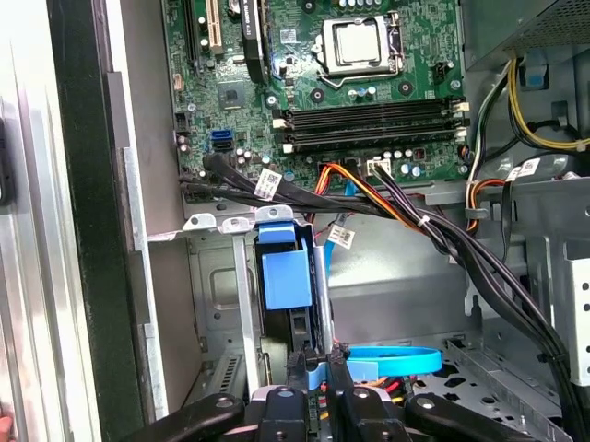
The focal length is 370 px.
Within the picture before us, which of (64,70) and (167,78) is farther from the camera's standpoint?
(167,78)

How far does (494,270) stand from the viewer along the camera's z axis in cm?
23.8

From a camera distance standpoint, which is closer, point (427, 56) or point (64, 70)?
point (64, 70)

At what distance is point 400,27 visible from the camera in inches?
11.98

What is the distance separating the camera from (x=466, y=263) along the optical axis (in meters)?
0.232

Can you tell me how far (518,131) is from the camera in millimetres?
286

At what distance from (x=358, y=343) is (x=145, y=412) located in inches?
8.49

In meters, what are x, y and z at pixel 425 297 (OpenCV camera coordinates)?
(0.119, 0.067, 0.332)

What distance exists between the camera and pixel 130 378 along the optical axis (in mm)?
151

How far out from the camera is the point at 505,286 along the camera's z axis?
0.250 meters

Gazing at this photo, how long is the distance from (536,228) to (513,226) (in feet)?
0.070

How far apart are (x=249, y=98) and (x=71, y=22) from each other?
168 millimetres

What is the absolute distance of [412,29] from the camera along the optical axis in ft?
1.004

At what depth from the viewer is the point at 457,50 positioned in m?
0.310

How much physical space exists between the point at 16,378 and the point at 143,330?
0.883ft

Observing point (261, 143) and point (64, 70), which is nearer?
point (64, 70)

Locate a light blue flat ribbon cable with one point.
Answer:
(396, 357)

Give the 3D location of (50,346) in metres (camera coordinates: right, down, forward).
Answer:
(-0.221, 0.110, 0.325)
